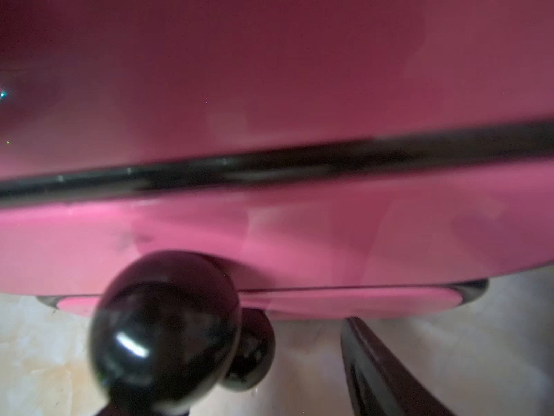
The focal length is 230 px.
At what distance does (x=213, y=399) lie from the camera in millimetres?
122

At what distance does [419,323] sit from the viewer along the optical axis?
0.419 ft

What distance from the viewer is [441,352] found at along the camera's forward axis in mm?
121

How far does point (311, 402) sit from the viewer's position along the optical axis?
11.7 centimetres

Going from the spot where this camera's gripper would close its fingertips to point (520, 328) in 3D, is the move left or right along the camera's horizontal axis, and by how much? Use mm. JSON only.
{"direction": "right", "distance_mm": 124}

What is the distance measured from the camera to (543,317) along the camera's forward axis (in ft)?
0.404

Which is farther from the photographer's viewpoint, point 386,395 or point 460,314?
point 460,314

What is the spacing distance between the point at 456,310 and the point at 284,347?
0.094 meters

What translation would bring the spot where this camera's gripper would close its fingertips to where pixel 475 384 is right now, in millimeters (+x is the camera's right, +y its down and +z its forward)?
(95, 27, 17)

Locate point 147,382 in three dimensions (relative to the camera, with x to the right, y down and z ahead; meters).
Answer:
(-0.026, 0.032, 0.045)

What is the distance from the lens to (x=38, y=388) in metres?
0.135

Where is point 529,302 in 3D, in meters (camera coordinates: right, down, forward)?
(0.131, 0.046, 0.127)

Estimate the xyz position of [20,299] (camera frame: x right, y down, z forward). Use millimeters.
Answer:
(-191, 63, 166)

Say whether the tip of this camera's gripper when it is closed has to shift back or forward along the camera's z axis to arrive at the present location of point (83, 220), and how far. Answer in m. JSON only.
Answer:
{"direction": "back", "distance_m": 0.048}

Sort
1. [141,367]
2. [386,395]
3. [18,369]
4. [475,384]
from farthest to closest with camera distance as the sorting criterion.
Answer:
1. [18,369]
2. [475,384]
3. [386,395]
4. [141,367]

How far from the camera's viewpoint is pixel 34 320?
156 mm

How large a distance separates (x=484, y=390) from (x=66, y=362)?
0.748 ft

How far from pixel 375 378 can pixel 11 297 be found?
249mm

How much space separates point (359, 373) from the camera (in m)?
0.086

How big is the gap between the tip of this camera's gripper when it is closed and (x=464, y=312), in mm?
107

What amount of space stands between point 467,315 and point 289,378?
9.8 cm

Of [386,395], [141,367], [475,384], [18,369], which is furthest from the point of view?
[18,369]

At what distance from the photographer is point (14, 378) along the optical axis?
0.139 meters

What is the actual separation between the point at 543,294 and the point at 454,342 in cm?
5.5

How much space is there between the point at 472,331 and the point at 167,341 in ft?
0.485

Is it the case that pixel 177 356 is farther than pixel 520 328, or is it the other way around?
pixel 520 328

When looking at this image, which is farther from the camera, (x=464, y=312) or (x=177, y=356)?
(x=464, y=312)
